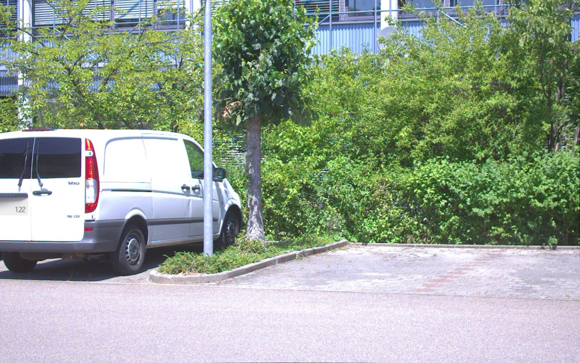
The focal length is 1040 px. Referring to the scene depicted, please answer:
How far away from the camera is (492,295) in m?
11.0

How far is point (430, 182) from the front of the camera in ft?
54.0

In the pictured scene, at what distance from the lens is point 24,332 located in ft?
31.2

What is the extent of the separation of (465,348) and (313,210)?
9.21 meters

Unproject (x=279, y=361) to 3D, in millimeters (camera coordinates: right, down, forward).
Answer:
(-63, 1405, 7986)

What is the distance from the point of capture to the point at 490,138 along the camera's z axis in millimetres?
17209

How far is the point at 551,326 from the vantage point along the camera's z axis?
30.2 feet

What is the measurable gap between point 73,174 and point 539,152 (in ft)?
26.7

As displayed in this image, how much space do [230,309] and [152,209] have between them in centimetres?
354

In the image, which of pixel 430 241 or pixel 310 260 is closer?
pixel 310 260

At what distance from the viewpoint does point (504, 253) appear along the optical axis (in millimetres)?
15333

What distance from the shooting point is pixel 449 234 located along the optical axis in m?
16.6

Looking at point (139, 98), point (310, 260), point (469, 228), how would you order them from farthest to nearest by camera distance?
point (139, 98)
point (469, 228)
point (310, 260)

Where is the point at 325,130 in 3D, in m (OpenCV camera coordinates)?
(0.68, -0.86, 18.86)

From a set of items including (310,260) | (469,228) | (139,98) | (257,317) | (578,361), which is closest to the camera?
(578,361)

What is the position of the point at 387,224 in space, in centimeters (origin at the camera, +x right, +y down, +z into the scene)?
(160, 73, 1663)

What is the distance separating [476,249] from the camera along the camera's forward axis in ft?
52.2

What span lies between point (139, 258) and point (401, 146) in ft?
21.1

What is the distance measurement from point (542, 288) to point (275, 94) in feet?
14.9

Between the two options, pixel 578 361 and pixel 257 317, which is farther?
pixel 257 317

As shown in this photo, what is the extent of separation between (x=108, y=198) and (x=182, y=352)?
4.54 m

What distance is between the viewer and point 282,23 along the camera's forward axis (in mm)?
14271

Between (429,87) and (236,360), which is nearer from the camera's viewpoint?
(236,360)
